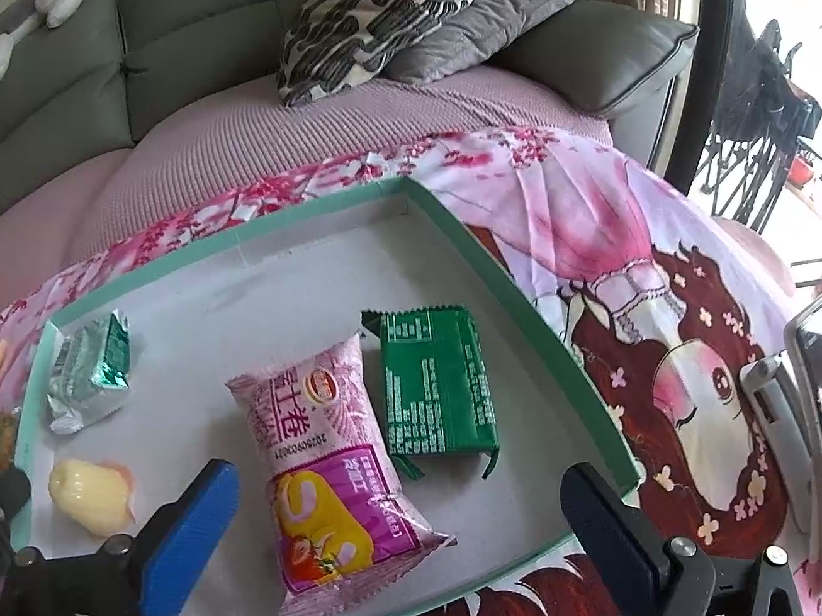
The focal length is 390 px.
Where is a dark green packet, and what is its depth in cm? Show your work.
Pixel: (440, 409)
Edge pixels: (386, 402), (487, 382)
Apparent span = √((487 − 386)² + (402 − 382)²) = 103 px
Actual span ≈ 4.1 cm
Depth = focal length × actual span ÷ apparent span = 390 × 4.1 ÷ 103 = 15.5 cm
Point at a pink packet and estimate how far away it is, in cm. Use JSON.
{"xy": [350, 534], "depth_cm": 11.0}
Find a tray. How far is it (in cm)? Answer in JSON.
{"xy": [276, 287], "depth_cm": 23.2}
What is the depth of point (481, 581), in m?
0.125
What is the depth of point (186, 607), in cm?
12.3
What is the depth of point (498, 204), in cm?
27.0
